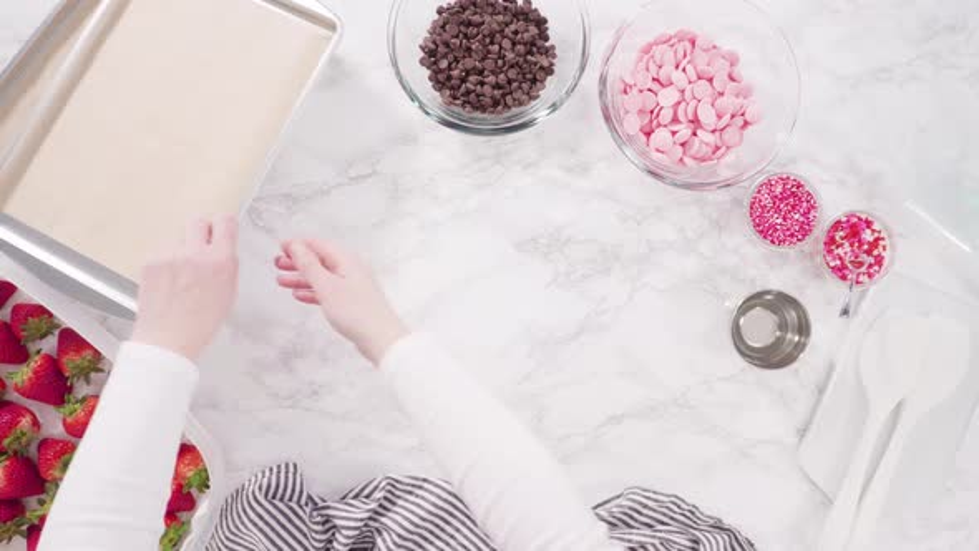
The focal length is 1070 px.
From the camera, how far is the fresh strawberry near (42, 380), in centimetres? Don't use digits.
Eighty-one centimetres.
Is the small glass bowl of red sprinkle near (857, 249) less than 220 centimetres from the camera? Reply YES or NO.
YES.
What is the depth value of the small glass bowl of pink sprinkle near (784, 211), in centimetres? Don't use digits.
Eighty-seven centimetres.
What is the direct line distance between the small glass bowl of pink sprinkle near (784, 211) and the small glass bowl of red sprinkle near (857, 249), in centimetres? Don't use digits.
Seven centimetres.
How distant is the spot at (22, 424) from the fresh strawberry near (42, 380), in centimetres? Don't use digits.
Four centimetres.
